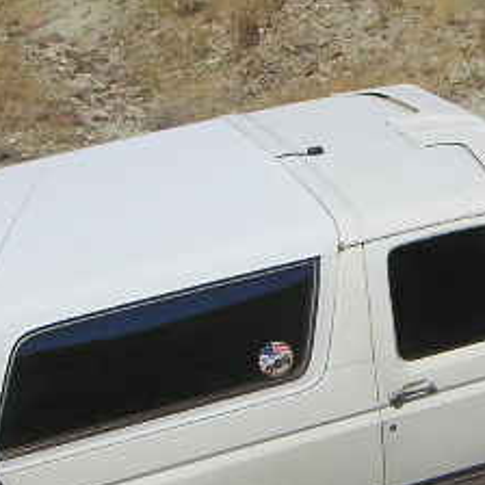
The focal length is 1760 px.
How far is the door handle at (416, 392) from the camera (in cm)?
738.4
